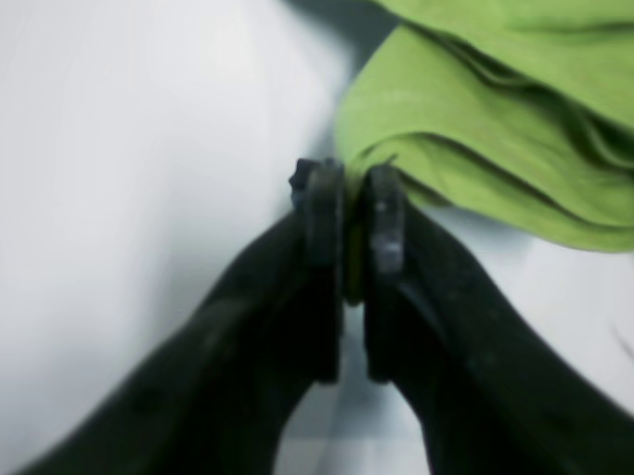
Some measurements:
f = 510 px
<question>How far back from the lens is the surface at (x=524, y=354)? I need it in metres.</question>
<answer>approx. 0.064 m</answer>
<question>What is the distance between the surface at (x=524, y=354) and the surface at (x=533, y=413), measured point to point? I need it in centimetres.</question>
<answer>approx. 1.0 cm</answer>
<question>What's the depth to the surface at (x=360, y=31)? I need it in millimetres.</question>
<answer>approx. 185 mm</answer>
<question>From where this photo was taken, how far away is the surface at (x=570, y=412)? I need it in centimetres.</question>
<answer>approx. 5.5 cm</answer>
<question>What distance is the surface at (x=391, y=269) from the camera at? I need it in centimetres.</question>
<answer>approx. 8.5 cm</answer>
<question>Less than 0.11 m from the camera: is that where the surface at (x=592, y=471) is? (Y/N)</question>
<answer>Y</answer>
